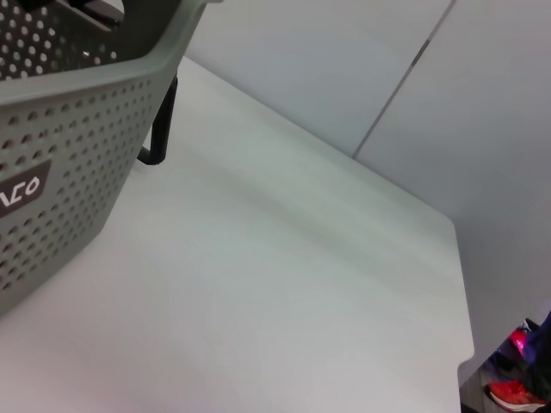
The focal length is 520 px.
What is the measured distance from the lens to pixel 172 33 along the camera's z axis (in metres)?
0.27

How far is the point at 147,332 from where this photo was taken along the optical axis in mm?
332

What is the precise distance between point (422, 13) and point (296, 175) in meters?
0.32

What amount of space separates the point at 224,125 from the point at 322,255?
262 mm

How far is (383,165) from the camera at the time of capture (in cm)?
87.0

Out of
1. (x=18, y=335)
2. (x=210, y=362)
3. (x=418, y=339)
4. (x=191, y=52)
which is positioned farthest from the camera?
(x=191, y=52)

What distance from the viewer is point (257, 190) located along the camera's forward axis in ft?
1.93

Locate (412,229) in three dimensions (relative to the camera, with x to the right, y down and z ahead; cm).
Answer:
(19.9, 2.7, 73.2)

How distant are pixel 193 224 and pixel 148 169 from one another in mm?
84

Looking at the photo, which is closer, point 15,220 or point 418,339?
point 15,220

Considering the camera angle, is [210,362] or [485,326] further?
[485,326]

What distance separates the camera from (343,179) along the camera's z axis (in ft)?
2.51

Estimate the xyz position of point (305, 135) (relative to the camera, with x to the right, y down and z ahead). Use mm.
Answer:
(58, -122, 853)

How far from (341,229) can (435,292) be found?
12.6cm

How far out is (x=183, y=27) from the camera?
0.899 ft

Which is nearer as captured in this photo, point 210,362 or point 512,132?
point 210,362

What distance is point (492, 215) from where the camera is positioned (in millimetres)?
840

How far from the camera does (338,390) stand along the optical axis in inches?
14.84

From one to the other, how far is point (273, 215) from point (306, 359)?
0.20 metres

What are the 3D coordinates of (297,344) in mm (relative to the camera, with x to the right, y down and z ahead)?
(21, 101, 395)

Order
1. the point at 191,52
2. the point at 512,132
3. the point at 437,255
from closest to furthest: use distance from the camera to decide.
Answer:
the point at 437,255, the point at 512,132, the point at 191,52

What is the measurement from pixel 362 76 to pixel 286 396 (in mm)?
604

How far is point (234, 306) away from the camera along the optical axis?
39.6 cm
